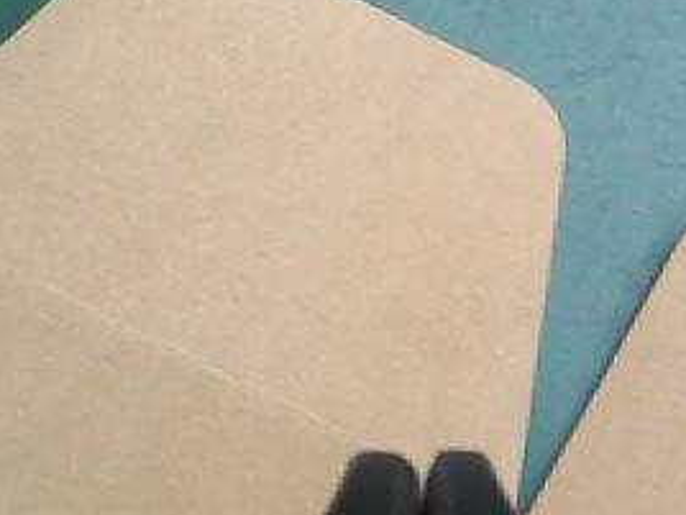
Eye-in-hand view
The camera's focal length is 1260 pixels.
Operator: How far does the camera sit from the spot at (403, 85)? Reply in plain English.
Robot: From where the picture was taken, the spot at (403, 85) is about 32.2 cm away.
Operator: the depth at the spot at (620, 126)? Reply in plain English.
Robot: Measured from the camera, the spot at (620, 126) is 31.7 cm away.
Operator: Tell me how far into the scene the spot at (482, 160) sits, measured from the camera. Reply in plain English.
Robot: The spot at (482, 160) is at a depth of 31.9 cm.
